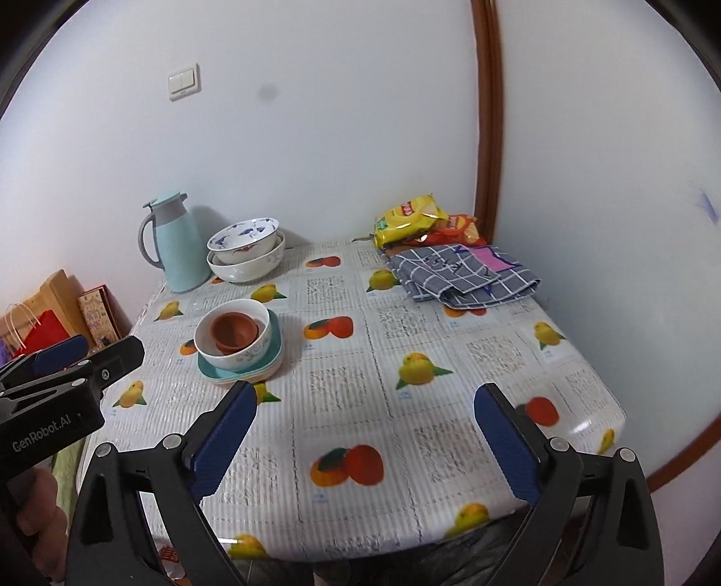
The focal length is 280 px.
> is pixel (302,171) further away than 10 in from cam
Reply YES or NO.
YES.
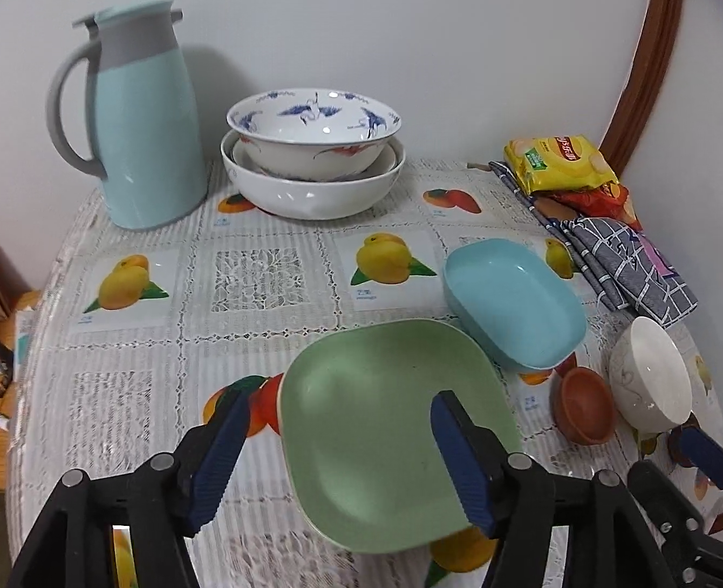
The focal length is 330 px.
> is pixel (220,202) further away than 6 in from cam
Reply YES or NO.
YES.
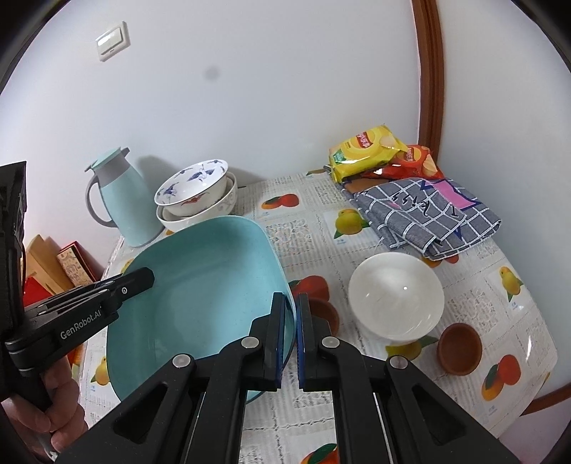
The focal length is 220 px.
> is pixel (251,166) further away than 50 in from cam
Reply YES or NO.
NO.
